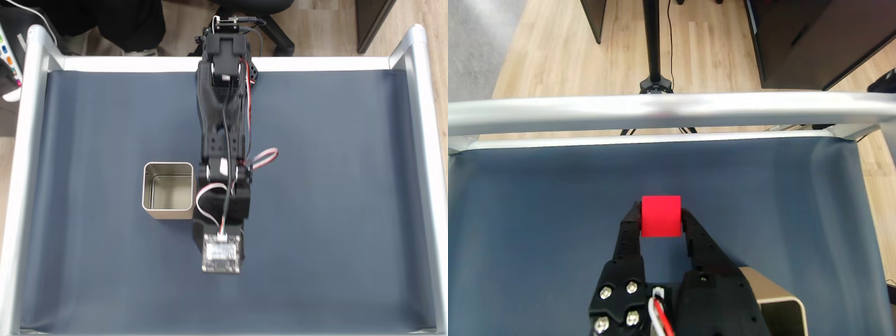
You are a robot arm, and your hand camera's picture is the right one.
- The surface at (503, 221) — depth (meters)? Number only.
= 0.217
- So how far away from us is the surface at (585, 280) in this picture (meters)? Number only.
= 0.211
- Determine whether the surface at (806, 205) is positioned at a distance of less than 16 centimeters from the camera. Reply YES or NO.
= NO
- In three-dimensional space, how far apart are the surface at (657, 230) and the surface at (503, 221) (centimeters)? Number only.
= 21.3
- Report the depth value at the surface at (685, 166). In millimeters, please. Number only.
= 233
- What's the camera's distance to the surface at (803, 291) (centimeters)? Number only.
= 21.4
